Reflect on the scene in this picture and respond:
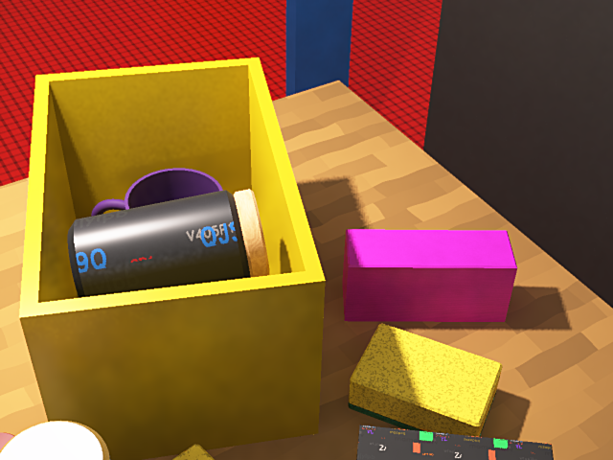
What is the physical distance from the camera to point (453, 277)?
2.520 ft

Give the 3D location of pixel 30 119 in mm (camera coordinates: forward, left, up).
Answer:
(2602, 809, 324)

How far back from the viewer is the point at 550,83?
3.386ft

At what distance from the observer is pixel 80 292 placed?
64.3 centimetres

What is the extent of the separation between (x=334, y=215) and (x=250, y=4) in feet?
7.89

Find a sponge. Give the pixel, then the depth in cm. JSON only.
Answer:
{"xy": [423, 384], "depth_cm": 70.3}

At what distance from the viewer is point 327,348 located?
2.558 feet

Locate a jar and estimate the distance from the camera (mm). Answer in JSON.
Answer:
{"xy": [169, 244], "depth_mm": 643}

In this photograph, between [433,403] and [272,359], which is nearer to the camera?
[272,359]

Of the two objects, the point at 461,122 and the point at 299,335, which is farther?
the point at 461,122

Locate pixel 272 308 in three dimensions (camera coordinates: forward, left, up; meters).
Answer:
(0.607, 0.023, -0.053)

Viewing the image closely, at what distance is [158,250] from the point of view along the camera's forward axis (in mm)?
642

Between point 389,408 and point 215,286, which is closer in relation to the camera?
point 215,286

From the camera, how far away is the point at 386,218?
0.92 meters

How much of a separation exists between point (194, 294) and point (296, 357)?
102 mm

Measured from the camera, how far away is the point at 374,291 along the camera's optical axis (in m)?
0.78

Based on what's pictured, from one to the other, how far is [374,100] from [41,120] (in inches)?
80.55

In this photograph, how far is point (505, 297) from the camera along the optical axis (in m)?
0.79

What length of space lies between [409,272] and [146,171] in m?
0.28
